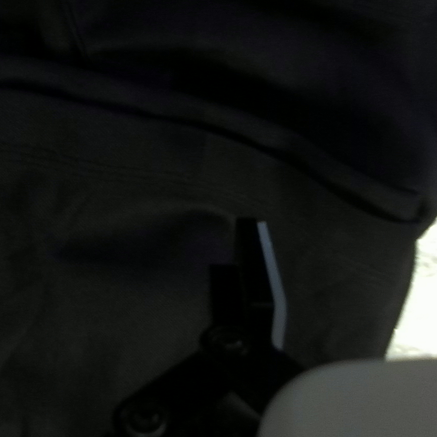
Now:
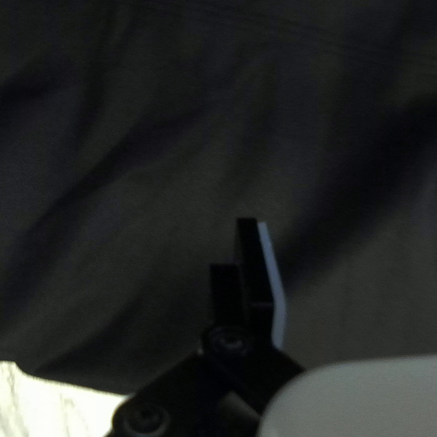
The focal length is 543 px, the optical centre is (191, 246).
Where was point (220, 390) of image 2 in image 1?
on the gripper
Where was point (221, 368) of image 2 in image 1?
on the gripper
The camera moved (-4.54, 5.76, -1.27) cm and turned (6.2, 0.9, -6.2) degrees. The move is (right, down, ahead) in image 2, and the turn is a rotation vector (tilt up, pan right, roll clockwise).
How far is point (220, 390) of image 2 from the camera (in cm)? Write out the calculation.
Match in image 1: it moves with the camera, so can't triangulate
Estimated depth ≈ 10.3 cm
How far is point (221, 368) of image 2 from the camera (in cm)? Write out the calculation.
Match in image 1: it moves with the camera, so can't triangulate
Estimated depth ≈ 10.2 cm
